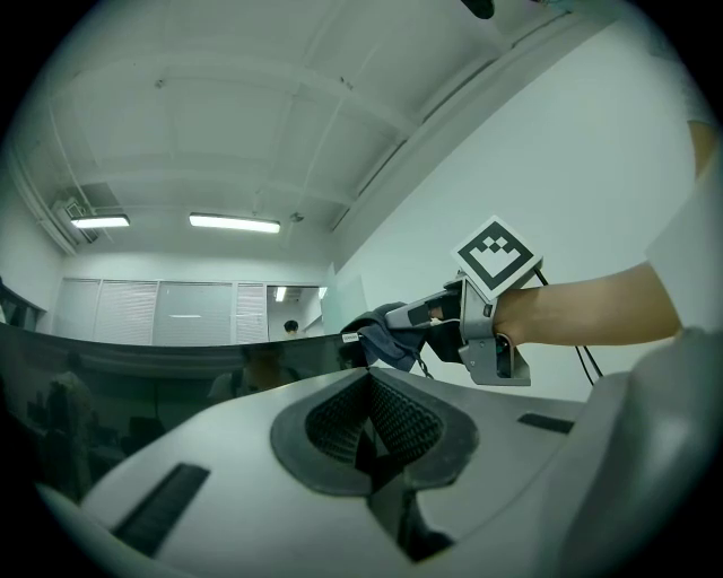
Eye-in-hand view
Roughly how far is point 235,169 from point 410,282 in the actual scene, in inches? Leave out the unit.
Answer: 104.7
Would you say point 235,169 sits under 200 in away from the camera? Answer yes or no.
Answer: Yes.
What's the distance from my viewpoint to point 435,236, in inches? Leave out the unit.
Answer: 55.7
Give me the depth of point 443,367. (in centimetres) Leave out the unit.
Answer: 126.9
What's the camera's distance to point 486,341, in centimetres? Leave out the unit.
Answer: 13.5
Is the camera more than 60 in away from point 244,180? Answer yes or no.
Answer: Yes.
